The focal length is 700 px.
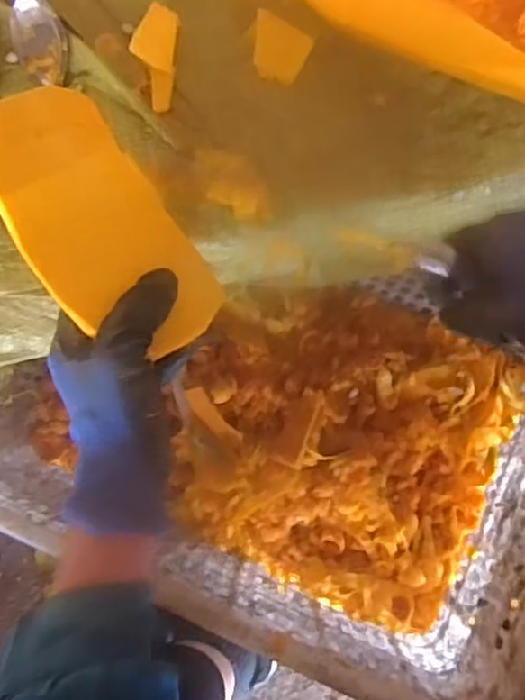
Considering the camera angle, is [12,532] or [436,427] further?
[436,427]

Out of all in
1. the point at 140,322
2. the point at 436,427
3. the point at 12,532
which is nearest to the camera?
the point at 140,322

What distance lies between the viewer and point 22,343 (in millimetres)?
523

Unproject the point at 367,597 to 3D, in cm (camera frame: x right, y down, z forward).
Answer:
(10.8, 25.7, 74.4)

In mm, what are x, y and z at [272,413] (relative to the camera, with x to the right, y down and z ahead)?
(9, 68, 765)

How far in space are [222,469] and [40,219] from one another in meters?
0.42

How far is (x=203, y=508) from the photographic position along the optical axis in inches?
29.79

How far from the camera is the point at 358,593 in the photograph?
0.74m

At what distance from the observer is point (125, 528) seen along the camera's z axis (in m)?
0.36

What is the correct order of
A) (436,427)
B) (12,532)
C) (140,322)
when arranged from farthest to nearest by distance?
(436,427)
(12,532)
(140,322)

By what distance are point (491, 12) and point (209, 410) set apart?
0.46 metres

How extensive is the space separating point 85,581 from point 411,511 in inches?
19.89

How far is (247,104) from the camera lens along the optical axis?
0.51 m

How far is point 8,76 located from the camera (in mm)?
516

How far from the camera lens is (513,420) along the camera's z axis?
0.77 meters

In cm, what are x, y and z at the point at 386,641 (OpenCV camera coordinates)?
(11.9, 28.3, 69.7)

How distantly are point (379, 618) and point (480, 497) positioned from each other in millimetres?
169

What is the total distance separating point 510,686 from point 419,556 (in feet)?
0.76

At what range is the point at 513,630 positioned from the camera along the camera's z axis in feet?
1.89

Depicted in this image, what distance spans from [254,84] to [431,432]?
1.466ft

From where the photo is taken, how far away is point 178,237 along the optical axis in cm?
41.9

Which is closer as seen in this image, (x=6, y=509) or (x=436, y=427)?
(x=6, y=509)
